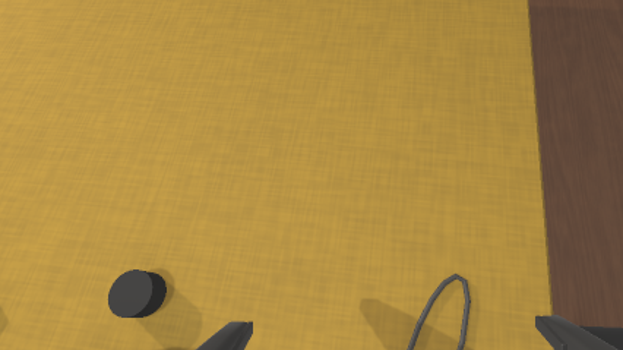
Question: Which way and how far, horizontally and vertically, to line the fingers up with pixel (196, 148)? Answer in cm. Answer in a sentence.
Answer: Pointing the fingers straight at pixel (196, 148) calls for a shift of 12.4 cm left and 5.5 cm up.

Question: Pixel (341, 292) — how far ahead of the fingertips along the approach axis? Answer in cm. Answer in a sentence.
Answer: The approach depth from the fingertips to pixel (341, 292) is about 7.8 cm.

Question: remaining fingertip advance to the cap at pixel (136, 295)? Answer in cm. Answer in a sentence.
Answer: Along where the gripper points, the separation between its tips and the cap at pixel (136, 295) is 7.1 cm.

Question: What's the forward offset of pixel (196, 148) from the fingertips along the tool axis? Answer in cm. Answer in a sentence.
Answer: Ignoring sideways offset, pixel (196, 148) is ahead of the fingertips along the approach axis by 12.6 cm.

